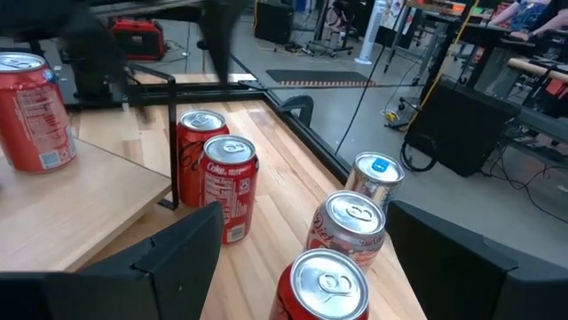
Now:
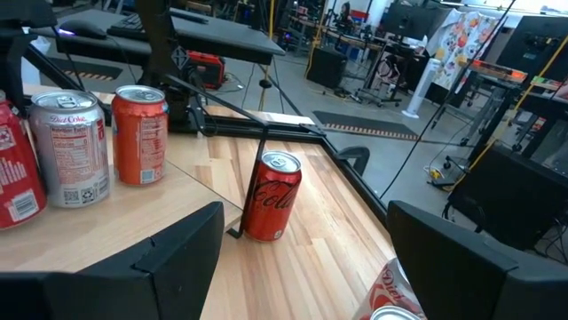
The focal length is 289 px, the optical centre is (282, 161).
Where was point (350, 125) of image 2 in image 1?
[305, 80]
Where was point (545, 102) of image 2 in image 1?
[480, 31]
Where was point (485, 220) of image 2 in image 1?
[437, 151]
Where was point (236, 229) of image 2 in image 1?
[170, 200]
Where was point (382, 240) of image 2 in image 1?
[329, 186]
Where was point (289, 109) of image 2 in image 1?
[241, 72]
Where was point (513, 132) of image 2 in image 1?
[459, 66]
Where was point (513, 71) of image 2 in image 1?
[453, 4]
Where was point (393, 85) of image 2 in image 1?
[343, 33]
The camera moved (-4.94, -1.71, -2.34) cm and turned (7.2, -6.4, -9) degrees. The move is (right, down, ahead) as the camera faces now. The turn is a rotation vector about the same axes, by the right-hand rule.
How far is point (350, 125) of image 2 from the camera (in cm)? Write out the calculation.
In image 1: (305, 80)
Lens distortion: small
Without the rotation = (305, 80) rotated by (-7.2, 6.4, 9) degrees = (346, 124)
Parallax in x = 346 − 350 = -4 px, too small to triangulate
Estimated depth ≈ 341.1 cm
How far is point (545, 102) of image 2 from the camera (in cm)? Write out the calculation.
In image 1: (480, 31)
Lens distortion: small
Without the rotation = (480, 31) rotated by (-7.2, 6.4, 9) degrees = (538, 99)
Parallax in x = 538 − 545 = -7 px, too small to triangulate
Estimated depth ≈ 219.2 cm
